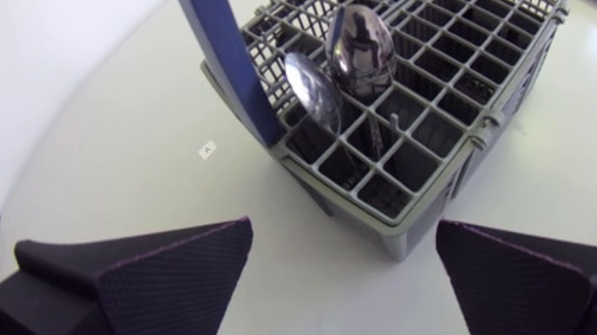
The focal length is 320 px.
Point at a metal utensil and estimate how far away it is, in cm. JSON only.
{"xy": [315, 89], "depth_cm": 11.5}
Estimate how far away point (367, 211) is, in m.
0.111
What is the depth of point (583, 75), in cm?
24.7
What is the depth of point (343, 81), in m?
0.126
